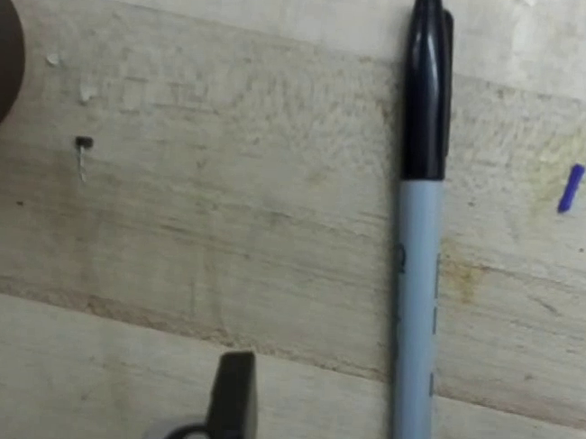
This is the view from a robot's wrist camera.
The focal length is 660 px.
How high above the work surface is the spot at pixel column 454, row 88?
0.0cm

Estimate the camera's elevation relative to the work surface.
19.8cm

